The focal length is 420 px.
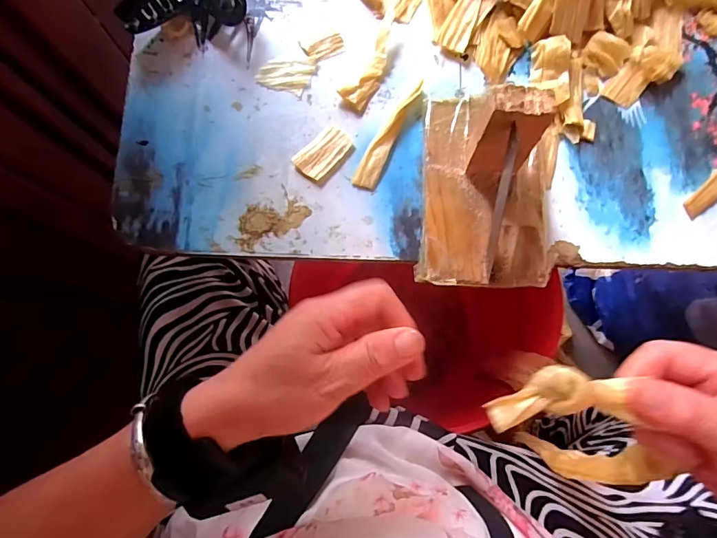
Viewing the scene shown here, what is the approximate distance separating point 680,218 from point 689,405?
0.19m

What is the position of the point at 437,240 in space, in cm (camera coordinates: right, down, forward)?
(5.7, -2.0, 30.2)

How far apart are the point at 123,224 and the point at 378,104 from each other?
0.22 meters

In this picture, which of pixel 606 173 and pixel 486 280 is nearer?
pixel 486 280

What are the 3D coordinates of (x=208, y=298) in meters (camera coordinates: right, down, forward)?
(-0.142, 0.028, 0.401)

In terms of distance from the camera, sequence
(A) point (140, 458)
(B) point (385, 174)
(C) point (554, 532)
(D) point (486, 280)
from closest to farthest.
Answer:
1. (A) point (140, 458)
2. (D) point (486, 280)
3. (B) point (385, 174)
4. (C) point (554, 532)

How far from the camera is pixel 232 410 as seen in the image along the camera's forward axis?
20.6 cm

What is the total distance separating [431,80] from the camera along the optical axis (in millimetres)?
347

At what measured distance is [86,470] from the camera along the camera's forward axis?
21.7 cm

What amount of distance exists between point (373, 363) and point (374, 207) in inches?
5.62

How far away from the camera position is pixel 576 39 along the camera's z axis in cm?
34.5

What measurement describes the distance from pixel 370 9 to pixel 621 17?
205mm

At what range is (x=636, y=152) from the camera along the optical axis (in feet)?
1.11

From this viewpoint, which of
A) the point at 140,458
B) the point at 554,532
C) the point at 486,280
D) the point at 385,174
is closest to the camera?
the point at 140,458

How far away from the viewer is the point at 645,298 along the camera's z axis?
0.64 meters

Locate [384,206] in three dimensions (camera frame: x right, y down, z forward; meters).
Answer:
(0.020, -0.048, 0.325)

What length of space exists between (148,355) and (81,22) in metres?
0.30

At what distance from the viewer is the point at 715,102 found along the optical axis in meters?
0.35

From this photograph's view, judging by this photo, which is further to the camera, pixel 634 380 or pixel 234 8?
pixel 234 8

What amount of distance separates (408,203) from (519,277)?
0.10m

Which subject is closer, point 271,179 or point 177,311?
point 271,179

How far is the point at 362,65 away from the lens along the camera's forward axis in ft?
1.14

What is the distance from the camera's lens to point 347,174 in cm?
32.9
